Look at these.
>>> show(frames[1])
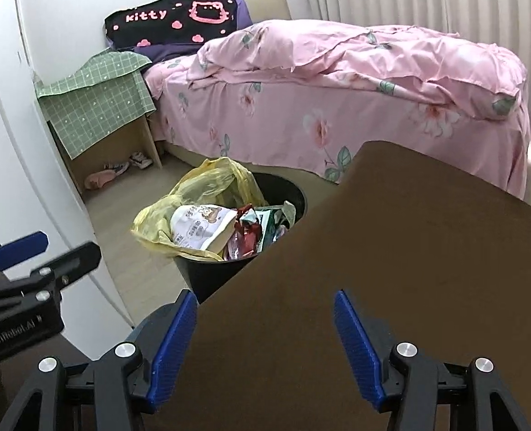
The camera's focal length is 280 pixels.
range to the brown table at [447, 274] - 0.243 metres.
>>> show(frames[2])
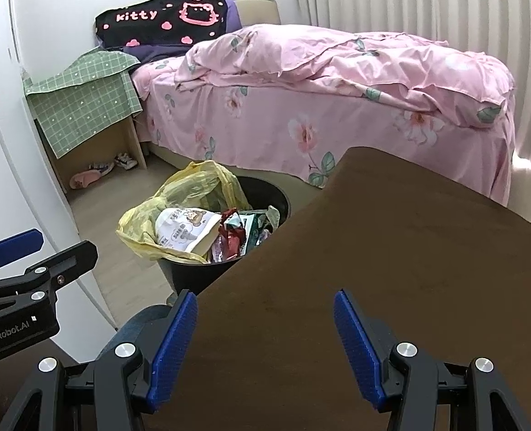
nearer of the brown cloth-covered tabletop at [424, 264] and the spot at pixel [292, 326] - The spot at pixel [292, 326].
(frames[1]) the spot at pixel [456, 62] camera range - 0.366 metres.
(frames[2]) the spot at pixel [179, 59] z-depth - 1.402 metres.
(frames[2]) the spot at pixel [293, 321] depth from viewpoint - 0.231 metres.
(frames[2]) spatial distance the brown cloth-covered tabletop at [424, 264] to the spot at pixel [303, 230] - 0.145 metres.
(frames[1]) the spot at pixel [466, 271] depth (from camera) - 0.241 metres.
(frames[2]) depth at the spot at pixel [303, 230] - 0.320 metres.
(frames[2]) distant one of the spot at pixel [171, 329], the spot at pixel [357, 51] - The spot at pixel [357, 51].
